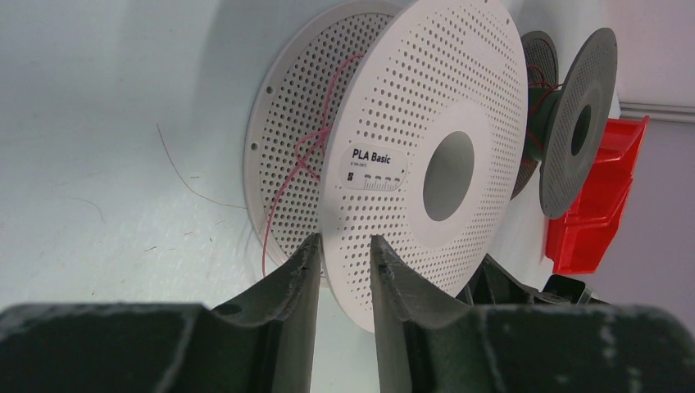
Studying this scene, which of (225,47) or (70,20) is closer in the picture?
(70,20)

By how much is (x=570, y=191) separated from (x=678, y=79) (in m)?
0.488

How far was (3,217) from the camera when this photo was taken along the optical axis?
12.6 centimetres

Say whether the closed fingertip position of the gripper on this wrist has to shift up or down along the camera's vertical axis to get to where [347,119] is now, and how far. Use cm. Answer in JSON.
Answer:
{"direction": "up", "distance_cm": 4.9}

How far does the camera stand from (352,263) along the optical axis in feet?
0.539

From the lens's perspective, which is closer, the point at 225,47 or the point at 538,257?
the point at 225,47

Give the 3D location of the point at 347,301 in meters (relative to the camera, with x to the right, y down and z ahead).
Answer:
(-0.001, 0.050, 0.168)

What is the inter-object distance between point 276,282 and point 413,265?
129 mm

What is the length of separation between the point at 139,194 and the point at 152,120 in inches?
1.29

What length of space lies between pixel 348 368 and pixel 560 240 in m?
0.467

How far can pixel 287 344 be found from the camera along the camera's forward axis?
0.207 ft

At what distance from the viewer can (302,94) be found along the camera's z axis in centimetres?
19.8

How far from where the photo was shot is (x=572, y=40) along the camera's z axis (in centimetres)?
46.6

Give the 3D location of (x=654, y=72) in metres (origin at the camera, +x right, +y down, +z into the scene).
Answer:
(0.573, -0.234, 0.657)

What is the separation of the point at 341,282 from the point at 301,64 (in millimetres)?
118

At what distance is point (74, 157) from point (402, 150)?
0.136 m

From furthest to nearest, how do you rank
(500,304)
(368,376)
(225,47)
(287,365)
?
(368,376), (500,304), (225,47), (287,365)

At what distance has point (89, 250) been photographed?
0.483ft

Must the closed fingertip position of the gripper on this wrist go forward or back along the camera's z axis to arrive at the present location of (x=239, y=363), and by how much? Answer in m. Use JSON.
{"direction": "back", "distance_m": 0.102}

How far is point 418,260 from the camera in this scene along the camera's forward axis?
0.210 metres

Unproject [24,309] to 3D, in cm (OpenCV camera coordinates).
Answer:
(-3.2, 1.1, 3.4)

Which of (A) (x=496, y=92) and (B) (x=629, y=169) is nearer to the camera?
(A) (x=496, y=92)

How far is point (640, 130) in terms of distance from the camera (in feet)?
1.744

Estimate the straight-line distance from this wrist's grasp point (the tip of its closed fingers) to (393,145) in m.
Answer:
0.050

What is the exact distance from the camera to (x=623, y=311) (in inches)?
1.34

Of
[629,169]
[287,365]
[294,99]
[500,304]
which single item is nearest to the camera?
[287,365]

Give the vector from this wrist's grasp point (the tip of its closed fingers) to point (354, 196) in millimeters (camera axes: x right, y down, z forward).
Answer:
(4, -19, 4)
